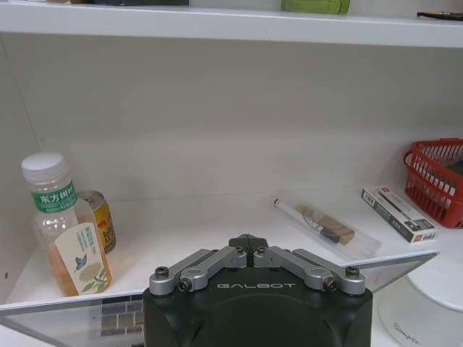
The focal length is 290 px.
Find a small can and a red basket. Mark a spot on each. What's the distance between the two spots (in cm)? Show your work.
Small can: at (95, 199), depth ~ 43.0 cm
Red basket: at (435, 187), depth ~ 53.8 cm
Difference in the image plane ~ 59.2 cm
Depth difference = 53.8 - 43.0 = 10.8 cm
Straight-line distance = sqrt(difference in the image plane**2 + depth difference**2) = sqrt(59.2**2 + 10.8**2) = 60.2 cm
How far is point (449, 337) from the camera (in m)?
0.315
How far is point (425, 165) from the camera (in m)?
0.556
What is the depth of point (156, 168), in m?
0.546
